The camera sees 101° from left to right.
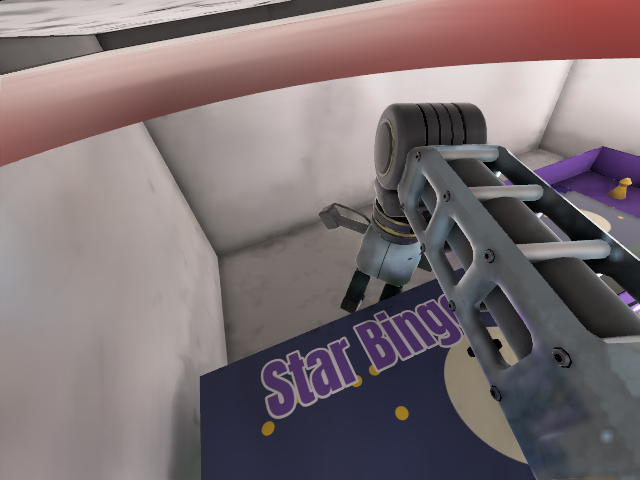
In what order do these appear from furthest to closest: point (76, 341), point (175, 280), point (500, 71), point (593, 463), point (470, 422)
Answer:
point (500, 71)
point (175, 280)
point (470, 422)
point (76, 341)
point (593, 463)

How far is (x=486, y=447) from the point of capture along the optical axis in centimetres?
15.2

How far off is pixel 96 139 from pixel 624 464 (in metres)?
0.333

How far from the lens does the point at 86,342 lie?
5.42 inches

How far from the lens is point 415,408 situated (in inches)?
6.72

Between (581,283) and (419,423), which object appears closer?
(581,283)

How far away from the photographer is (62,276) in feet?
0.450

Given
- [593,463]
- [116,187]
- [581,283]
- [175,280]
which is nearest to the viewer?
[593,463]

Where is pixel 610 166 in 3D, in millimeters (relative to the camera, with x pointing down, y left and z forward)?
(-125, -494, 450)

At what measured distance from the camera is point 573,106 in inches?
22.55

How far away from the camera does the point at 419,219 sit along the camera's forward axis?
0.580 feet

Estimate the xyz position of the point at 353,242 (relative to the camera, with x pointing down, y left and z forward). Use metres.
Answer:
(0.005, -0.063, 0.499)

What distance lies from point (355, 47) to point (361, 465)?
0.197 m

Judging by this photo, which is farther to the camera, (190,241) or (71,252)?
(190,241)

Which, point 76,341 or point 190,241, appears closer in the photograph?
point 76,341

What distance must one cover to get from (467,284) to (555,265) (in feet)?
0.108

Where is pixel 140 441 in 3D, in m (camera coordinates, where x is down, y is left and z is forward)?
(0.115, 0.102, 0.151)

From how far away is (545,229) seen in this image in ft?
0.395

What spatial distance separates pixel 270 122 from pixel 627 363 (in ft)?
1.427

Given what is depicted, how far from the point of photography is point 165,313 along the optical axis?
23.3cm

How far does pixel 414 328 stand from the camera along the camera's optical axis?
211 millimetres

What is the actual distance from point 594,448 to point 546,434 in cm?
1.6

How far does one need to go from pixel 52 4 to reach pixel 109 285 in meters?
0.145
